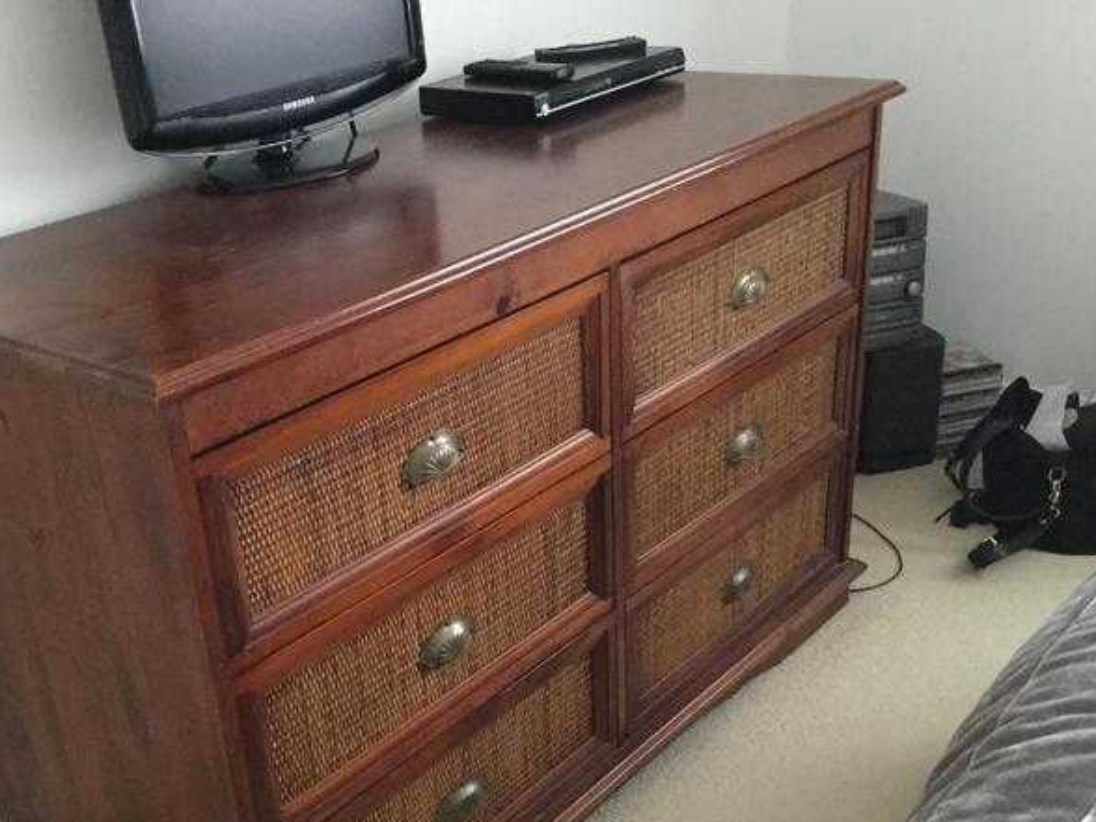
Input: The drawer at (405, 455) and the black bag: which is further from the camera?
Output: Of the drawer at (405, 455) and the black bag, the more distant from the viewpoint is the black bag.
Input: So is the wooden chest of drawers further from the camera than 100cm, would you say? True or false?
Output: True.
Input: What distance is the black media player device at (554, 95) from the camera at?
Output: From the lens, the black media player device at (554, 95) is about 273cm away.
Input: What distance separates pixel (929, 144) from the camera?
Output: Relative to the camera, pixel (929, 144) sits at a depth of 366cm.
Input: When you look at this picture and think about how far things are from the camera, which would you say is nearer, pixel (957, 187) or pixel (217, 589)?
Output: Between pixel (957, 187) and pixel (217, 589), the lens is nearest to pixel (217, 589).
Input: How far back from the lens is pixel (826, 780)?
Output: Pixel (826, 780) is at a depth of 280cm.
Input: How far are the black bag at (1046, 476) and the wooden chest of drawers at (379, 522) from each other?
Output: The direct distance between the black bag at (1046, 476) and the wooden chest of drawers at (379, 522) works out to 145cm.
